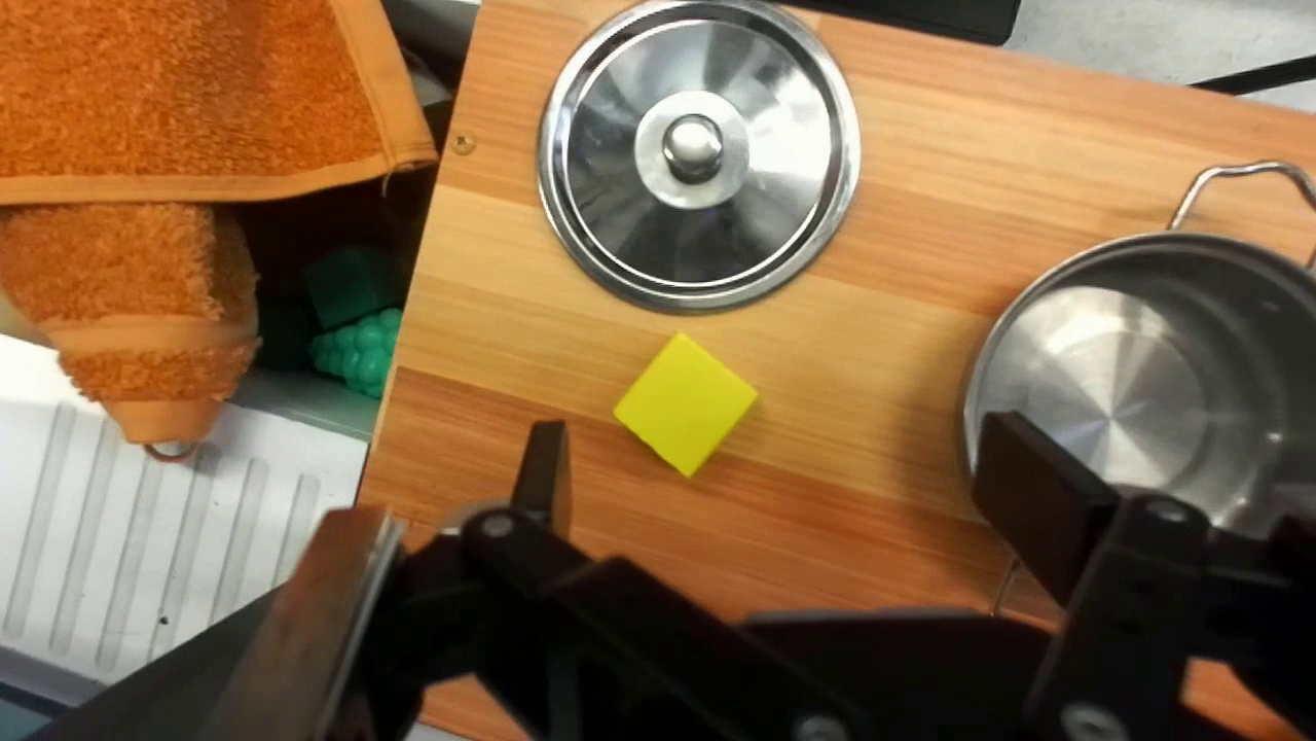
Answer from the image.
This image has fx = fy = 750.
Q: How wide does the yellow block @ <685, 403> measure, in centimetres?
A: 3.3 cm.
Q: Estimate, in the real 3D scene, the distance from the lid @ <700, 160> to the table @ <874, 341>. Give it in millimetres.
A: 84 mm.
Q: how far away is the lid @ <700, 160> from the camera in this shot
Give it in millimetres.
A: 250 mm.
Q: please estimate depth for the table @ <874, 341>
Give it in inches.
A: 10.0 in.
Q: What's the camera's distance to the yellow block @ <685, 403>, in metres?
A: 0.236 m.
